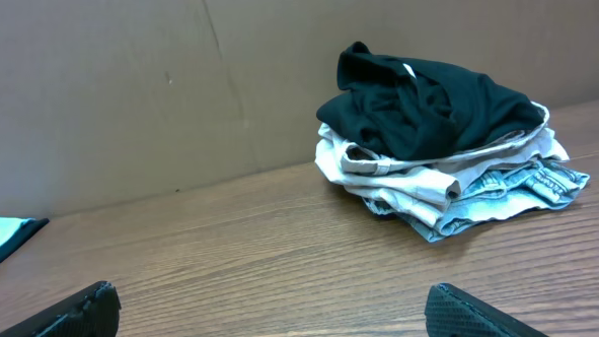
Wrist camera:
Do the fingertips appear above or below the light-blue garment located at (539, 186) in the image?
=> below
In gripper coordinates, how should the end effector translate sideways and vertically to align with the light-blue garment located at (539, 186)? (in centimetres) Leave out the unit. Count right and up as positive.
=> [28.2, -7.8]
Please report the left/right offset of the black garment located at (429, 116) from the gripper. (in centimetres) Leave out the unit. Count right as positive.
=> 16.1
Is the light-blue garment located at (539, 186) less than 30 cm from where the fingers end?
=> no
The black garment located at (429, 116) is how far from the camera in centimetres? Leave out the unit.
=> 33.9
